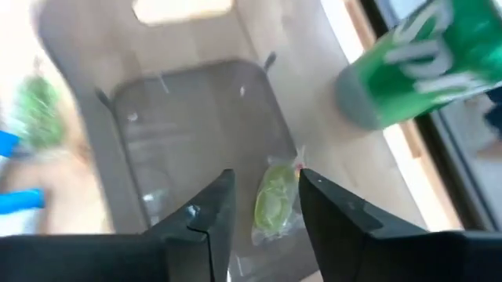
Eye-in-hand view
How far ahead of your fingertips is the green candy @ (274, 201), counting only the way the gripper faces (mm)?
52 mm
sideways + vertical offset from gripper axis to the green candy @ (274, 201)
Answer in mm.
right: 6 mm / down: 45 mm
